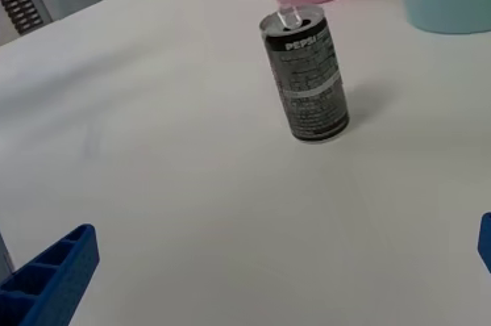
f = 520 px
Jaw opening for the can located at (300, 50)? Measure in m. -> 0.050
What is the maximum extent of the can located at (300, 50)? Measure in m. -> 0.109
